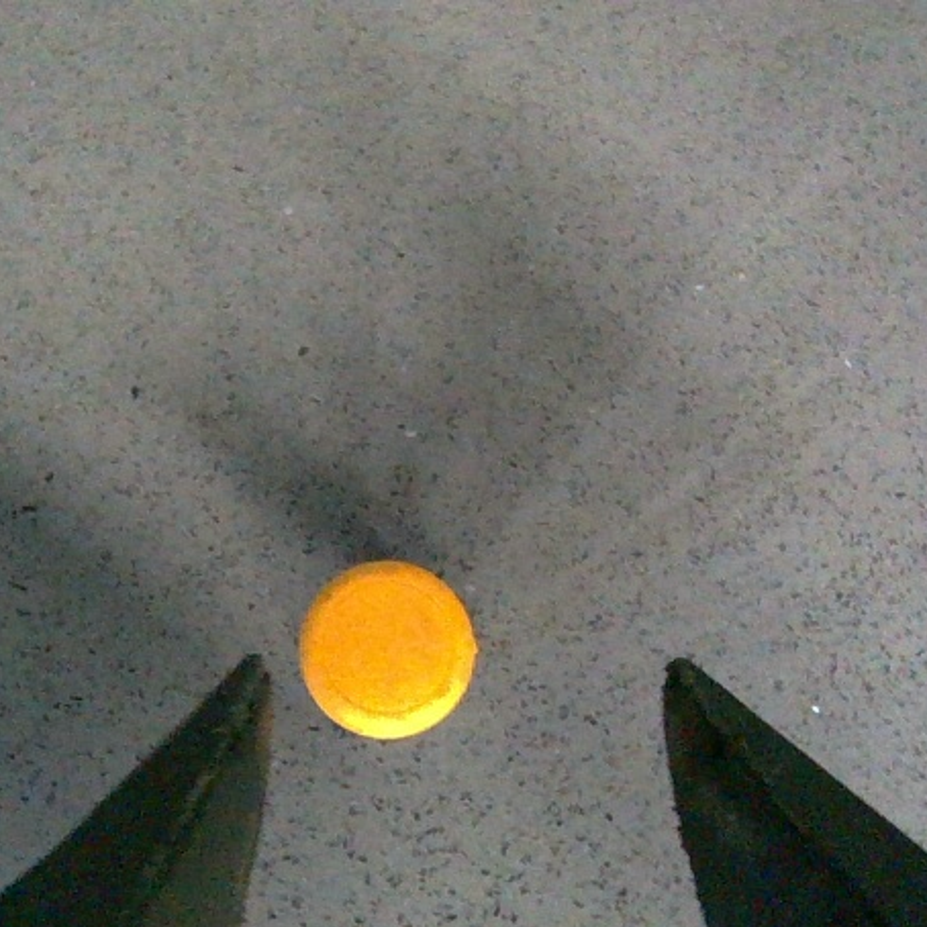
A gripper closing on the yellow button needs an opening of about 4 cm.
